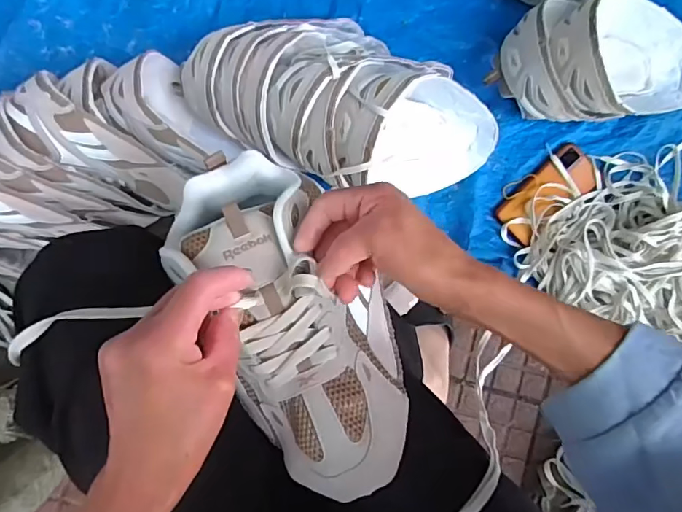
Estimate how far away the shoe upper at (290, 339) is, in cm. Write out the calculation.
Opposite edges: (208, 171), (387, 483)
Actual size ≈ 25.1 cm
Size in pixels = √((387 - 208)² + (483 - 171)²) = 360 px
Focal length ≈ 490 px
Depth = focal length × actual size / size in pixels = 490 × 25.1 / 360 = 34.2 cm
